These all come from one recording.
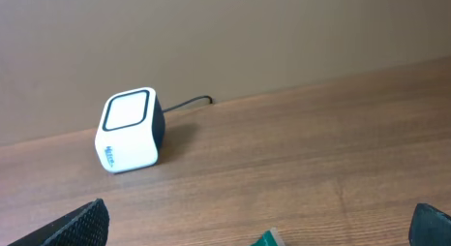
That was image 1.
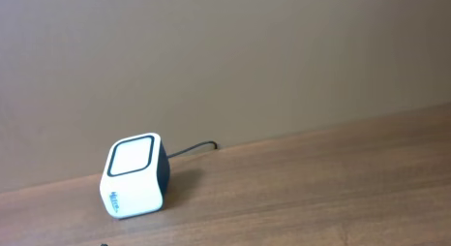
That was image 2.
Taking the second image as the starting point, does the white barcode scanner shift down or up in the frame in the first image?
up
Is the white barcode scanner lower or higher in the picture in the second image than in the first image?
lower
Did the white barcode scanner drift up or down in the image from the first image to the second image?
down
